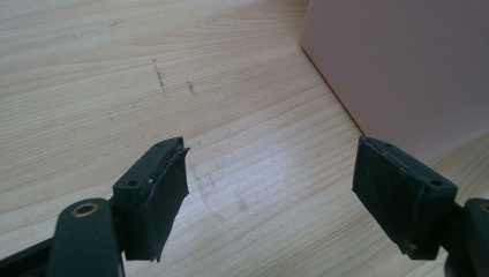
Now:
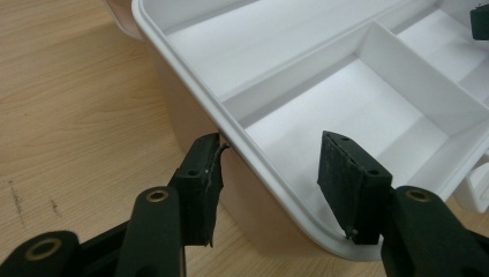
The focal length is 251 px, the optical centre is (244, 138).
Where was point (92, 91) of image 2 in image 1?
[222, 0]
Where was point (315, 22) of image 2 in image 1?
out of view
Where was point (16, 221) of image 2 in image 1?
[159, 92]
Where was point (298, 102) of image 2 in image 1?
out of view
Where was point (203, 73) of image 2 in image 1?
out of view
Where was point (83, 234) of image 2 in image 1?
[217, 114]
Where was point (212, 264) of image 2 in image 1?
[340, 165]
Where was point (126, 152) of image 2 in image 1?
[254, 54]
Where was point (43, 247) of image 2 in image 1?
on the gripper
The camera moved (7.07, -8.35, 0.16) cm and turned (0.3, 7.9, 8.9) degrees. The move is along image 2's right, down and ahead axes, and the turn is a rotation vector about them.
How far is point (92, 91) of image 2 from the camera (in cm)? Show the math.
In image 1: (222, 0)
Lens distortion: small
With the camera's turn undone = (222, 0) rotated by (-0.3, -7.9, -8.9) degrees = (165, 6)
Shift in y = 6 - 91 = -85 px
Pixels from centre = 6 - 138 = -132 px
Depth = (focal length · move down - pixels from centre · move ahead) / shift = (251 · (-8.35) - (-132) · 0.16) / (-85) = (-2095.85 - (-21.12)) / (-85) = -2074.73 / (-85) = 24.4 cm
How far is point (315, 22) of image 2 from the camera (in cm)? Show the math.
In image 1: out of view, so can't triangulate
Depth by eye ≈ 16.3 cm
